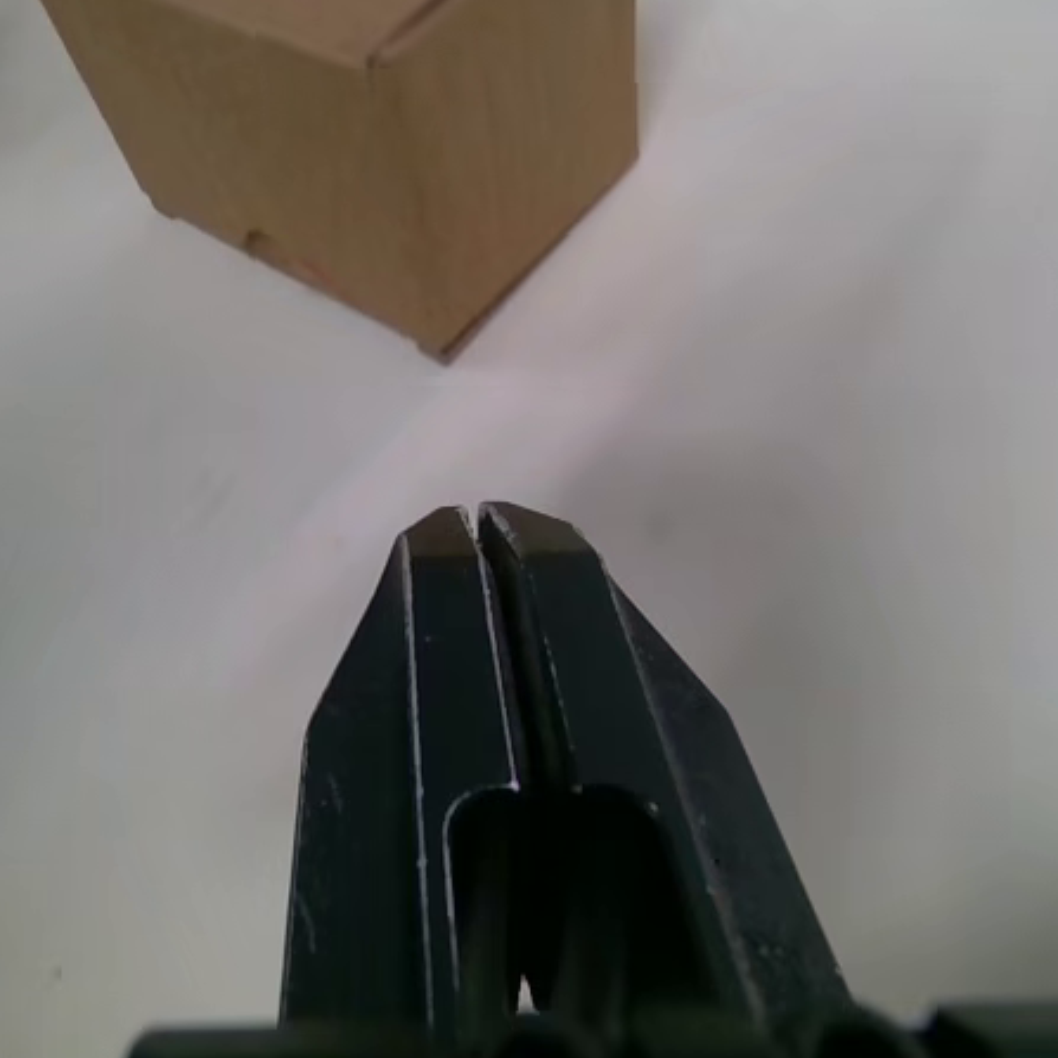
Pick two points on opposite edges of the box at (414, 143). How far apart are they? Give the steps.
Actual size ≈ 11.8 cm
Opposite edges: (119, 143), (635, 143)
Size in the image = 635 − 119 = 516 px
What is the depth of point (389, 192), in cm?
15.8
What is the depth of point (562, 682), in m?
0.065
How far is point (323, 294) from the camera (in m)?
0.205
